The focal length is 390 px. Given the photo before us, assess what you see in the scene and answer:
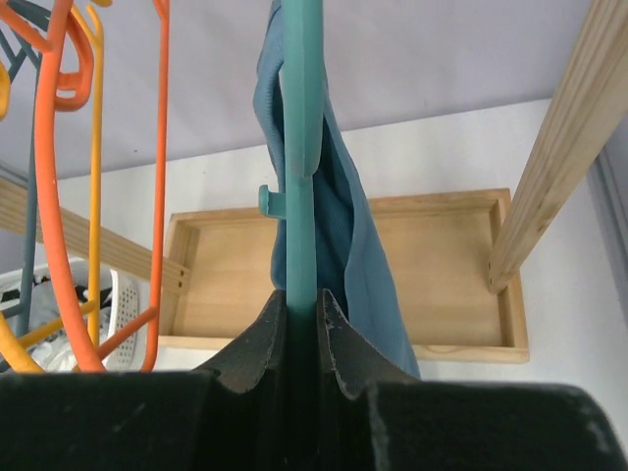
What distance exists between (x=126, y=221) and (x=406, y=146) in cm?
58.7

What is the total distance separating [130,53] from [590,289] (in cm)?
74.6

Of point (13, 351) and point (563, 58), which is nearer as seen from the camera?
point (13, 351)

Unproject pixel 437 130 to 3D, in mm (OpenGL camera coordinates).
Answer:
(215, 190, -670)

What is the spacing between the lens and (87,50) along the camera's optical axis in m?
0.215

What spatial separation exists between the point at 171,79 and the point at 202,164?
202 mm

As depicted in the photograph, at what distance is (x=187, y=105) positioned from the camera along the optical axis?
68.2 centimetres

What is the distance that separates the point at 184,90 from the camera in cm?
64.9

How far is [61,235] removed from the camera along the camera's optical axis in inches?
7.04

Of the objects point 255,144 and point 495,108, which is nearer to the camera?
point 495,108

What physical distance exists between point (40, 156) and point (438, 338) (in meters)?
0.509

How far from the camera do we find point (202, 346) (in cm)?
59.9

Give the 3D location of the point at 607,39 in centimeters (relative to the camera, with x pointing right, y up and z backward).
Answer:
(12.5, 8.5, -16.2)

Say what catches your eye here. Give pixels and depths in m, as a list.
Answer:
- slanted rack post [559,147]: 0.226 m

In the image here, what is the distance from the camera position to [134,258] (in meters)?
0.574

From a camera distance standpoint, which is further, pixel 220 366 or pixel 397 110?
pixel 397 110

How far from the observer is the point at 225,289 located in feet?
2.208

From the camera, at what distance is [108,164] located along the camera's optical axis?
86.4 centimetres
